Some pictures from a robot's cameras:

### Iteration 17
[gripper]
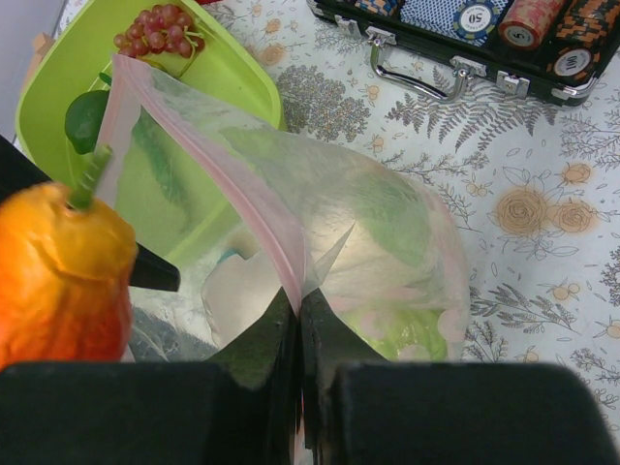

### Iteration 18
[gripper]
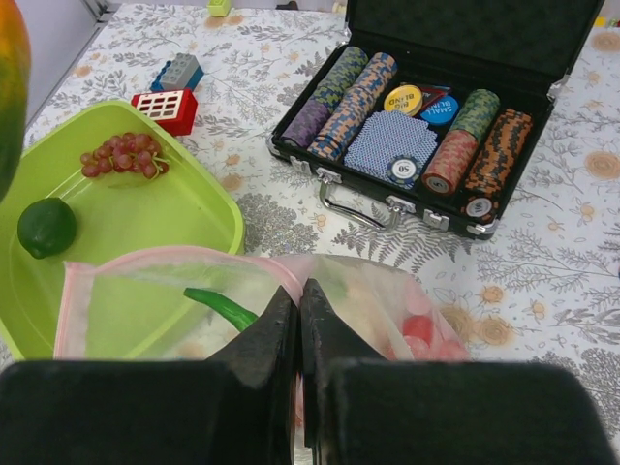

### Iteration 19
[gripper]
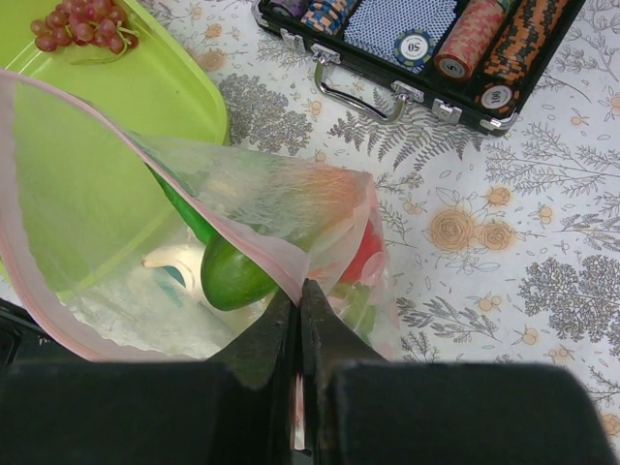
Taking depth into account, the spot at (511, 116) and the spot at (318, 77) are 195 mm apart.
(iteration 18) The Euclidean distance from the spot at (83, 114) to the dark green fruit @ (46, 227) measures 166 mm.
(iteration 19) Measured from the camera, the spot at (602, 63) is 420 mm away.
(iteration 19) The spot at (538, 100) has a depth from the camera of 423 mm.
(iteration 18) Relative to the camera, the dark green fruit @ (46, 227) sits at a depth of 528 mm.
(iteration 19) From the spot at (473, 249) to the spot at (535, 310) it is 78 mm.
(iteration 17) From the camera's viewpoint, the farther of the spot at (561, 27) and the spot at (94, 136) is the spot at (94, 136).
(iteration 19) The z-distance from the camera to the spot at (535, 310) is 388 mm.
